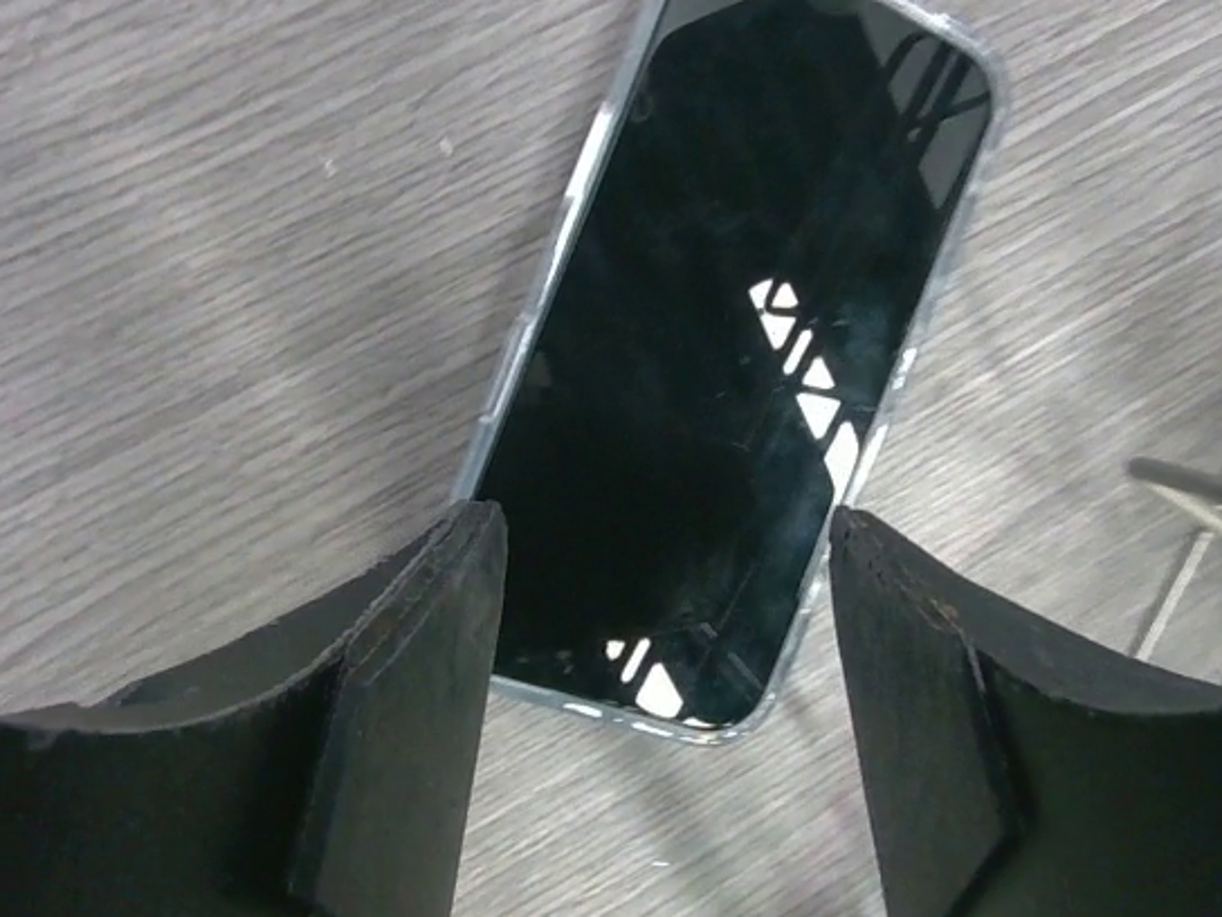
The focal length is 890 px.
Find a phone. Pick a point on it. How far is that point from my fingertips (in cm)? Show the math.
Where the fingertips would meet: pixel (665, 520), depth ≈ 14.9 cm
Phone: pixel (710, 349), depth ≈ 16.9 cm
Forward = object depth − fingertip depth = 16.9 − 14.9 = 2.0 cm
Right of the fingertips ≈ 0.8 cm
Down from the fingertips ≈ -3.0 cm
Straight-line distance = √(forward² + right² + down²) = √(2.0² + 0.8² + (-3.0)²) = 3.7 cm
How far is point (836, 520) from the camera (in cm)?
14.4
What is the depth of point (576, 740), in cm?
18.2
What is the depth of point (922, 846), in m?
0.09
